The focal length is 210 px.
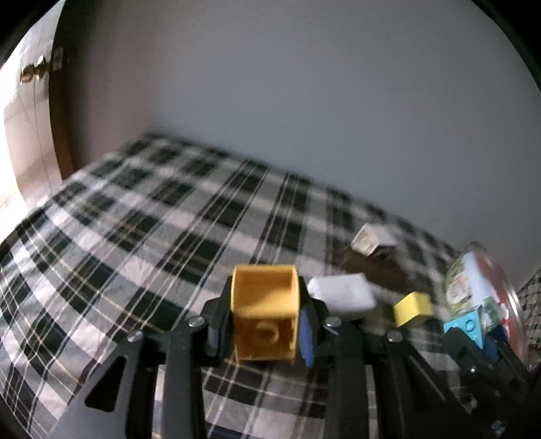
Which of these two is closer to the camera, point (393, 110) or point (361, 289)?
point (361, 289)

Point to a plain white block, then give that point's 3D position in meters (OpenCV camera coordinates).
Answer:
(343, 295), at (0.060, 0.049, 0.142)

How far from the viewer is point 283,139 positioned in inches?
11.76

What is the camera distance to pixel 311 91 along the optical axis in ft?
0.790

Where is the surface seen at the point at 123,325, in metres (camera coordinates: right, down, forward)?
(-0.095, 0.064, 0.106)

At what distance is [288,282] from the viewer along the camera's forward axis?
115 mm

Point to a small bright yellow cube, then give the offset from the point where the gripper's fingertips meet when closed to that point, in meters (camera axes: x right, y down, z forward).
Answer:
(413, 308), offset (0.138, 0.037, 0.014)

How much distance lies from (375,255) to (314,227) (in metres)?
0.077

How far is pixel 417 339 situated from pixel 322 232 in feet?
0.536

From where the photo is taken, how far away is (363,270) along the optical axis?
18.5 cm

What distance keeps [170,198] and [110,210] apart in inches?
2.83

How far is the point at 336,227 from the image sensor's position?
24.4cm

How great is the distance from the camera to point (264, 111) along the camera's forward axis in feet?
0.910

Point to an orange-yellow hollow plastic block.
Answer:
(265, 321)

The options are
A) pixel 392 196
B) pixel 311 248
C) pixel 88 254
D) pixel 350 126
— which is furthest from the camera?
pixel 392 196

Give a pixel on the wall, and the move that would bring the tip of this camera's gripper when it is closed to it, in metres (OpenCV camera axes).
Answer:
(304, 101), offset (0.059, -0.222, 0.123)

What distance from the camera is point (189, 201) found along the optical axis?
0.214 m

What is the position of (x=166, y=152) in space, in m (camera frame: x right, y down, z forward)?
(-0.155, -0.124, 0.286)

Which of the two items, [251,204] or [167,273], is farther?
[251,204]

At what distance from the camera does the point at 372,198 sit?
0.316m

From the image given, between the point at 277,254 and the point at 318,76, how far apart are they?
24.9 cm
